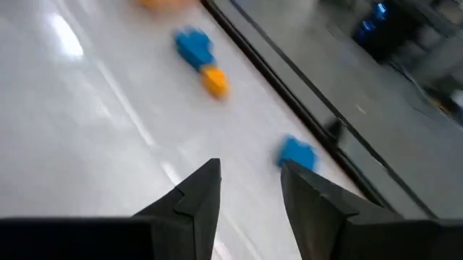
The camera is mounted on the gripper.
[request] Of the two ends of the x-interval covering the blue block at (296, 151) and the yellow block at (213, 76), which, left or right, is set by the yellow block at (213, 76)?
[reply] Left.
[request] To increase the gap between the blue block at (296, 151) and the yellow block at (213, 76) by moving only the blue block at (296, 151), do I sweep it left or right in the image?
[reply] Right.
